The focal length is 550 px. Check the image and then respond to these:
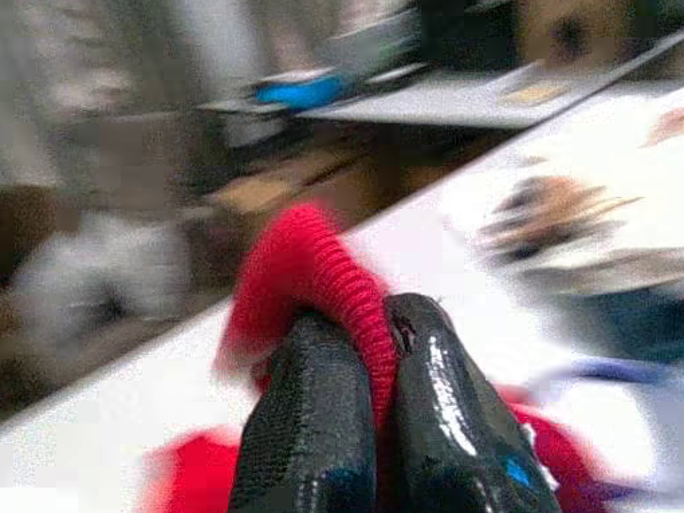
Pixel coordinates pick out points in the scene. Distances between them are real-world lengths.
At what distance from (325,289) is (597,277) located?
0.547 metres

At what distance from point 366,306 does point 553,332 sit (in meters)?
0.532

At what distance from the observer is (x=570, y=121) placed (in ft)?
3.367

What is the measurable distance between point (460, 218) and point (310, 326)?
768mm

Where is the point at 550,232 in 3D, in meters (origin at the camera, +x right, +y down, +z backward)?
(0.247, -0.028, -0.659)

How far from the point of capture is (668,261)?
46.6 centimetres

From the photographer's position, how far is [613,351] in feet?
1.693

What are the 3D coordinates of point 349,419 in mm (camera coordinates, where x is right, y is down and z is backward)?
(1, 18, -61)

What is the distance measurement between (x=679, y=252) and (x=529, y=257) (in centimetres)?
23.0

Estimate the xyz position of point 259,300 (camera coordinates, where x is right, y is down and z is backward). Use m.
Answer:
(-0.014, 0.008, -0.093)

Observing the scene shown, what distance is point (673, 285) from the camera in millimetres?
465

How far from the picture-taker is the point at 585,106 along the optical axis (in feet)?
3.510

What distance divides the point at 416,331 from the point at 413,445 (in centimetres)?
1.6

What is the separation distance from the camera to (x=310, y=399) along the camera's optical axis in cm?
6.2

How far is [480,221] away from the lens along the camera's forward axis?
79.4 centimetres

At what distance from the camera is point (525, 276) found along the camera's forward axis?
65.6cm

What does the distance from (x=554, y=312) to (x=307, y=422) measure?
1.882ft

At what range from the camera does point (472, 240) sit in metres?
0.762
